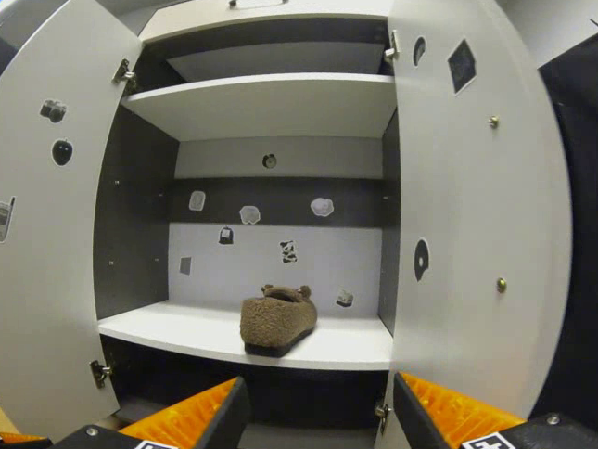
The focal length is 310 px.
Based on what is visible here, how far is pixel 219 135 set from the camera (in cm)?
69.6

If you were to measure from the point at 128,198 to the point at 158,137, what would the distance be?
0.608ft

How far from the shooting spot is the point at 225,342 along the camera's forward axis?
43.0 cm

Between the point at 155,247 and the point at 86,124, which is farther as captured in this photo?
the point at 155,247

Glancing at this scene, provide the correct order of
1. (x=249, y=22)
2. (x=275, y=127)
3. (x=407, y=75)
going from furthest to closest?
(x=275, y=127)
(x=249, y=22)
(x=407, y=75)

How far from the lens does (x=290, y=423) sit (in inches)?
19.75

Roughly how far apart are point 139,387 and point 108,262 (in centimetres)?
32.0

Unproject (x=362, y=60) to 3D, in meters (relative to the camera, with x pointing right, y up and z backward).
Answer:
(0.137, 0.421, -0.568)

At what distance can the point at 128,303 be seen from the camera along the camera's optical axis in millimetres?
541

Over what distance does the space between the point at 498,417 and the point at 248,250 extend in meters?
0.665

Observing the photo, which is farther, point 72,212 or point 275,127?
point 275,127

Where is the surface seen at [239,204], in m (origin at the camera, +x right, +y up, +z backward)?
(-0.146, 0.056, -0.721)

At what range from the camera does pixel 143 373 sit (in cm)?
54.0

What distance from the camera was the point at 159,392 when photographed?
1.610 ft

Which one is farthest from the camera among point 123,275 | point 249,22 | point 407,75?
point 123,275

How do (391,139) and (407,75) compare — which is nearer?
(407,75)

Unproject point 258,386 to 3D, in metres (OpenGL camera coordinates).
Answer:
(-0.105, -0.443, -0.623)

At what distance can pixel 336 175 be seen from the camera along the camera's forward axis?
706 mm

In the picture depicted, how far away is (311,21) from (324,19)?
2.4cm

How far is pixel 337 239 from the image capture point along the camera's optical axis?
2.264 ft

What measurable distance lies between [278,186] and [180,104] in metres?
0.324

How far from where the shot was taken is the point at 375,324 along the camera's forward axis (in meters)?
0.570

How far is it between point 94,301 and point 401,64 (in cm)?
66.0
